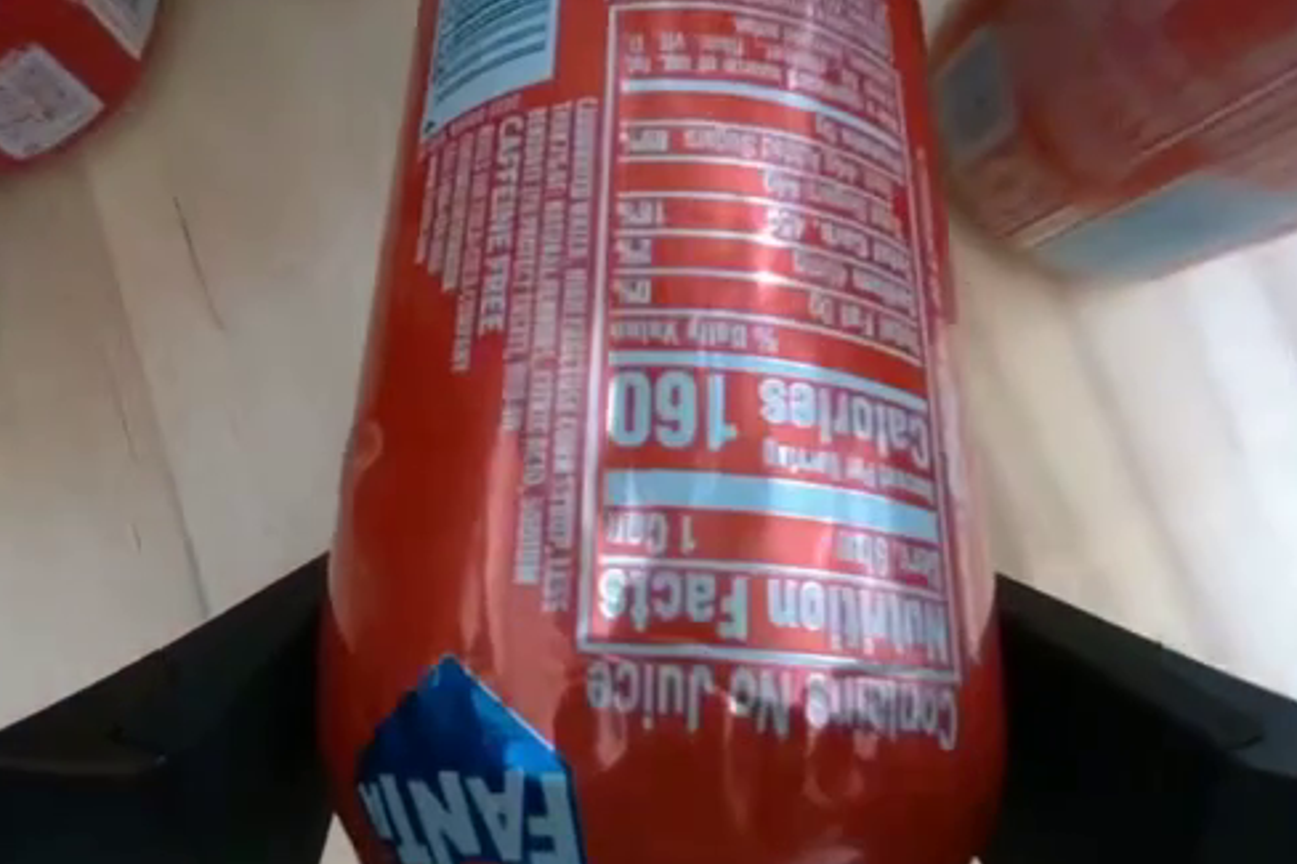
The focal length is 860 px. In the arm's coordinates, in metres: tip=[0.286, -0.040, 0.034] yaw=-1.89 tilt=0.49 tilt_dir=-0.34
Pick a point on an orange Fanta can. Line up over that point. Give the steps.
Orange Fanta can: at (663, 397)
Going straight down, the gripper lands at: (639, 569)
Error right in the picture: about -0.002 m
Error up in the picture: about 0.015 m
Picture right, in the arm's axes = (cos(yaw), sin(yaw)) = (cos(-1.89), sin(-1.89)) = (-0.314, -0.949)
Picture up, in the arm's axes = (-sin(yaw), cos(yaw)) = (0.949, -0.314)
Move = error right * picture right + error up * picture up = -0.002 * (-0.314, -0.949) + 0.015 * (0.949, -0.314) = (0.015, -0.003) m
Target = tip + move = (0.286, -0.040) + (0.015, -0.003) = (0.301, -0.043) m
Distance to move = sqrt(0.015^2 + (-0.003)^2) = 0.015 m
Already lined up (within 0.02 m)? 0.015 < 0.02, so yes
